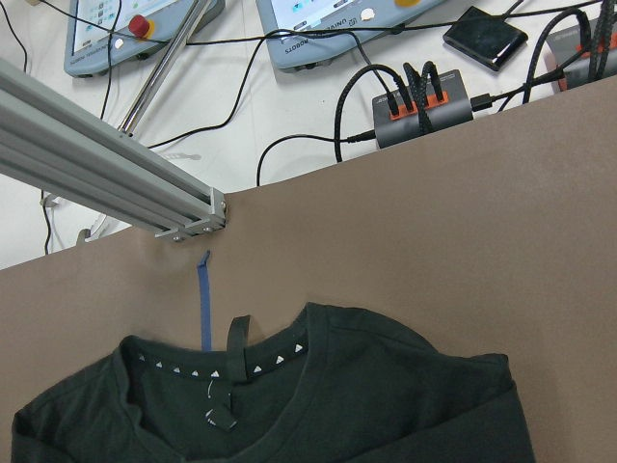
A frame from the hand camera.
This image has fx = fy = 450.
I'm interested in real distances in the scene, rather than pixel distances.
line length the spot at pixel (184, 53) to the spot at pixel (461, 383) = 23.2 in
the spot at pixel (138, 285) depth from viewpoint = 16.9 in
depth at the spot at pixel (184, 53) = 25.8 in
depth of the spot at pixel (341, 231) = 14.2 in
